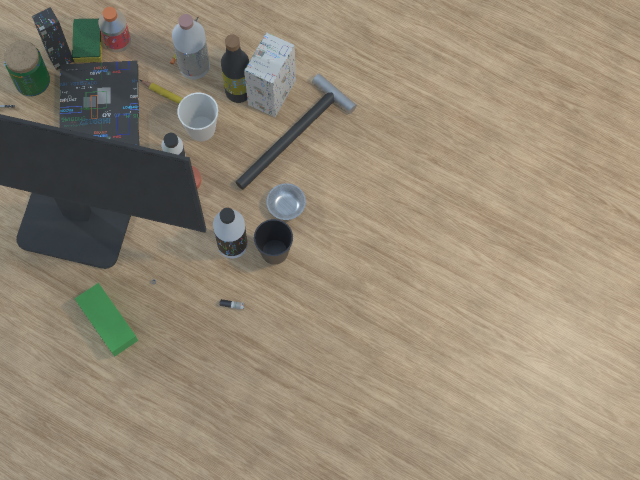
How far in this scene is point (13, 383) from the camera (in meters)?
2.711

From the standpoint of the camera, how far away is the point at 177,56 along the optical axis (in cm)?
286.8

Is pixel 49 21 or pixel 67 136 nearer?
pixel 67 136

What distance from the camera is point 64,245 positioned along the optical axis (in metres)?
2.800

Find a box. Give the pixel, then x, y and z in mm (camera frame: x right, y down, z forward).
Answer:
(270, 74), at (-103, -343, 2757)

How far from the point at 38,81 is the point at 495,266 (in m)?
1.057

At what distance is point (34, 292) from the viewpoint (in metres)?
2.776

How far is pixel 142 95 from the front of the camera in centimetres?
292.7

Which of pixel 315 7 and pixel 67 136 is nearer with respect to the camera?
pixel 67 136

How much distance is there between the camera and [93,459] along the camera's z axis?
266.0 cm

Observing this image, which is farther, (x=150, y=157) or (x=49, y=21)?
(x=49, y=21)

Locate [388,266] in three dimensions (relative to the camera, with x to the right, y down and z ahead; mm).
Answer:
(144, 56, 2795)

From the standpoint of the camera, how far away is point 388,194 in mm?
2849

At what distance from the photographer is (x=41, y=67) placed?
2.849m

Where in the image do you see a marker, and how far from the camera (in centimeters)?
(162, 91), 291.3 centimeters

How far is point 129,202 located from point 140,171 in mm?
192

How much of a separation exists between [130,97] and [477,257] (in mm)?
829

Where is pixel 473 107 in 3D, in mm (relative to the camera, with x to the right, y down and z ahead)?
(336, -290, 2918)

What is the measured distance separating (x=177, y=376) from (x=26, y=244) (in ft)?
1.415
